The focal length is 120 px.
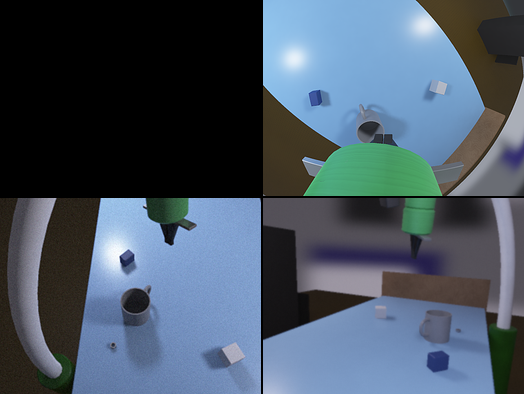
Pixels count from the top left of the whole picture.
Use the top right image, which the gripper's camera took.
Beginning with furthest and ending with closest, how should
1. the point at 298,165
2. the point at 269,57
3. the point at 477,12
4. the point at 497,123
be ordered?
1. the point at 477,12
2. the point at 298,165
3. the point at 497,123
4. the point at 269,57

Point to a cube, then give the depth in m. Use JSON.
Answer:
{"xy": [438, 87], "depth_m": 0.390}

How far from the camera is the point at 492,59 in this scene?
1775 millimetres

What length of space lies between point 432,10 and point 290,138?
253.5 cm

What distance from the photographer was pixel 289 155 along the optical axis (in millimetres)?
1131

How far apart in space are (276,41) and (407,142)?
2.072 ft

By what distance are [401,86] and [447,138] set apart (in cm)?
38.6

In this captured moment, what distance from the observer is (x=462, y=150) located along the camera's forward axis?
1.872 ft

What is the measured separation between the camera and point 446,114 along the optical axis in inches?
19.41

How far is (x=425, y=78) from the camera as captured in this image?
416 millimetres

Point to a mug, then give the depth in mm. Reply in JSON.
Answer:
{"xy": [368, 127], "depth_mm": 397}

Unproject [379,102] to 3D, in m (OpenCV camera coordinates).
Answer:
(-0.046, 0.014, 0.389)

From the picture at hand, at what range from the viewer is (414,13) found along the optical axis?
33.9 centimetres

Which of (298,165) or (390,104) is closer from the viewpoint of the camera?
(390,104)

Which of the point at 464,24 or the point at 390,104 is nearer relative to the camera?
the point at 390,104

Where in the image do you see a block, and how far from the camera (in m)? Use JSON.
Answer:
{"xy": [315, 98], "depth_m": 0.290}

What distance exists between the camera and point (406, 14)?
0.33 m

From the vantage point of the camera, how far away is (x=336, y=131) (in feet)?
1.22

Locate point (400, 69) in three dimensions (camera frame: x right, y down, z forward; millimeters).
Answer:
(23, -93, 380)

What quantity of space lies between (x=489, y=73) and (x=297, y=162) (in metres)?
3.78
